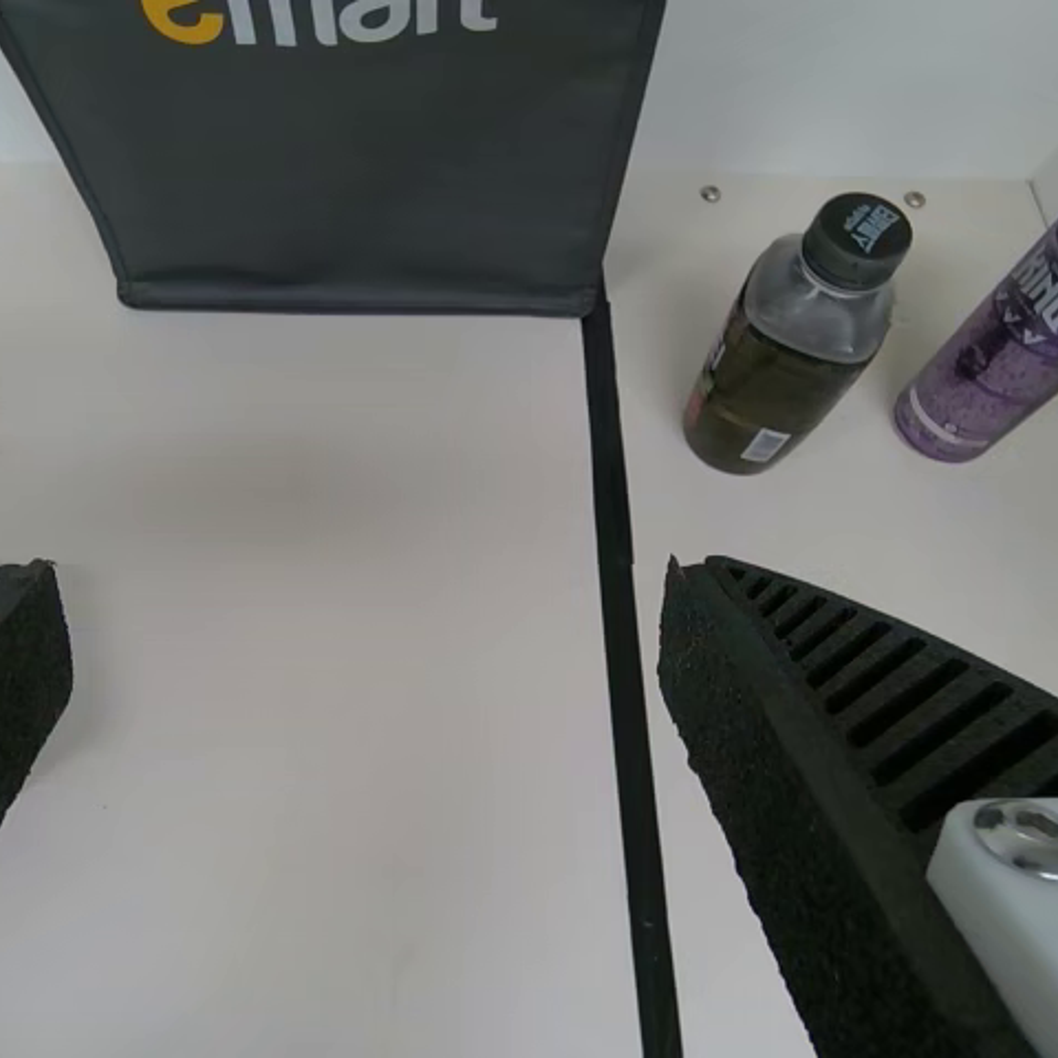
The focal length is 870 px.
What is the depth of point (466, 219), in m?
0.481
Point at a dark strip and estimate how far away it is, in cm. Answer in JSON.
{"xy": [605, 408], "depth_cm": 51.6}
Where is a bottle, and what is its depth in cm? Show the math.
Location: (810, 320)
Edge pixels: (737, 302), (865, 366)
Span in the image = √((865 − 737)² + (366 − 302)²) = 143 px
Physical span ≈ 6.4 cm
Distance from the camera = focal length × physical span ÷ span in the image = 870 × 6.4 ÷ 143 = 38.9 cm
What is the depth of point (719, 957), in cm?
39.0
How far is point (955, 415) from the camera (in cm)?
47.1
